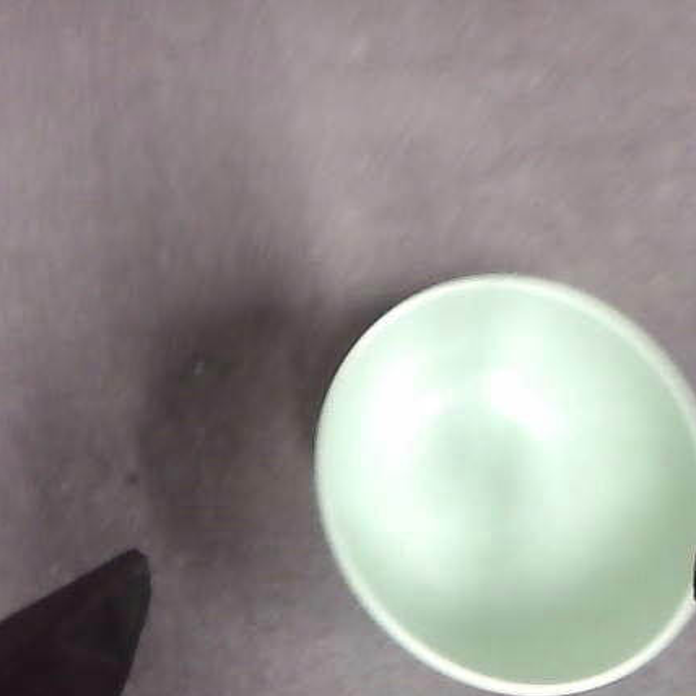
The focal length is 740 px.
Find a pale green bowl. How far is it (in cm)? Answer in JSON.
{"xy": [519, 470], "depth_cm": 29.8}
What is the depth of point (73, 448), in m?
0.26
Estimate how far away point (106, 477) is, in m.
0.26
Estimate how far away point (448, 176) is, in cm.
33.4
